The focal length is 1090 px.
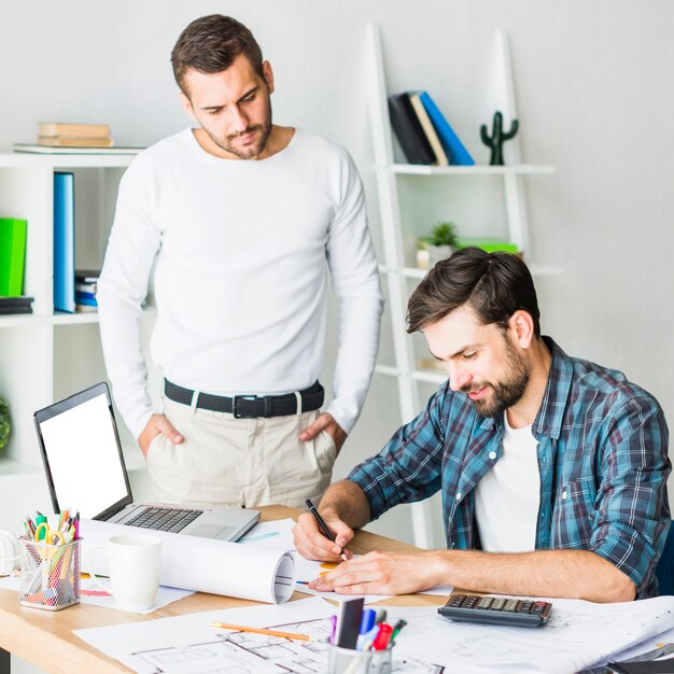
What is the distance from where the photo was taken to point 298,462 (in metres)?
2.62

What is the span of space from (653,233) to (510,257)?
111 inches

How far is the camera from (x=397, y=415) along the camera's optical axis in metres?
3.90

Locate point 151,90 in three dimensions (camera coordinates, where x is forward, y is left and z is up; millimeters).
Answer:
(3254, 556, 737)

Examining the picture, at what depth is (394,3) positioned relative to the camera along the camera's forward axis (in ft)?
12.2

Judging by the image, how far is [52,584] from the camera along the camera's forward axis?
1641 millimetres

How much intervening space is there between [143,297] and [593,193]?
2358 mm

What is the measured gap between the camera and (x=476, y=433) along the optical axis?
2180 millimetres

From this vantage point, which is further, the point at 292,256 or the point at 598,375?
the point at 292,256

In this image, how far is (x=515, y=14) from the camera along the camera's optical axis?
408 cm

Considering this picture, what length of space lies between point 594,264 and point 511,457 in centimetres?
253

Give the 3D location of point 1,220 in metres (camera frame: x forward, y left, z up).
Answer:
(2.89, 0.89, 0.31)

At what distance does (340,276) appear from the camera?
278cm

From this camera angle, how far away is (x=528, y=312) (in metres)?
2.07

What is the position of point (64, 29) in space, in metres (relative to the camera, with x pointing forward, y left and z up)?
(3.12, 0.78, 0.88)

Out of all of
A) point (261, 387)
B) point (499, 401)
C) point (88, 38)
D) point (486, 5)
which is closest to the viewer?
point (499, 401)

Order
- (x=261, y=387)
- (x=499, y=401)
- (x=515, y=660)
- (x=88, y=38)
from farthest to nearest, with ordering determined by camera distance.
(x=88, y=38) > (x=261, y=387) > (x=499, y=401) > (x=515, y=660)

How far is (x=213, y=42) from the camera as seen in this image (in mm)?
2383

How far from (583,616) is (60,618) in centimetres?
78

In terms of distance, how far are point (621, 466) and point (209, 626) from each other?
77cm

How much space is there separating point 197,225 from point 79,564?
42.1 inches

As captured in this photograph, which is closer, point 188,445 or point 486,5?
point 188,445

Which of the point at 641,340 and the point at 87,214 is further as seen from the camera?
the point at 641,340
